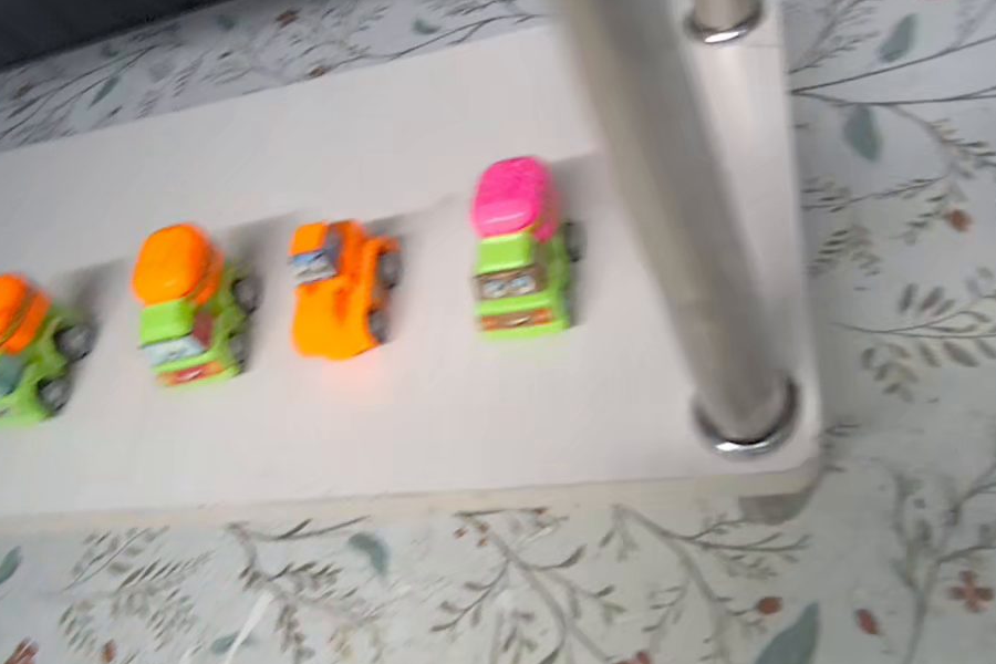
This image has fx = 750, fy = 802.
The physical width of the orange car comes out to 1.2 in.
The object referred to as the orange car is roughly 1.8 in long.
